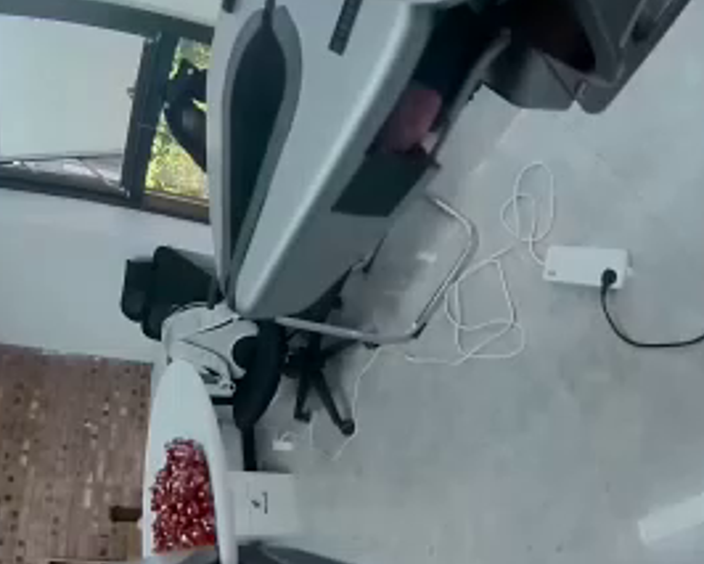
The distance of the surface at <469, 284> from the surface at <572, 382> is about 0.5 m.
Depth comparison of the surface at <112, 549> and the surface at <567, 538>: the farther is the surface at <112, 549>.
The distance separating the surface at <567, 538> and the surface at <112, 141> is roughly 2.3 m.
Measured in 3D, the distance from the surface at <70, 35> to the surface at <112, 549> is 2.5 m.
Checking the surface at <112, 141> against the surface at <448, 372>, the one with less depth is the surface at <448, 372>.
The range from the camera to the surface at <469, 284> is 1.4 m.
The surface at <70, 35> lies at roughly 1.3 m from the camera.
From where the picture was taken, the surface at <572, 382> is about 1.0 m away.
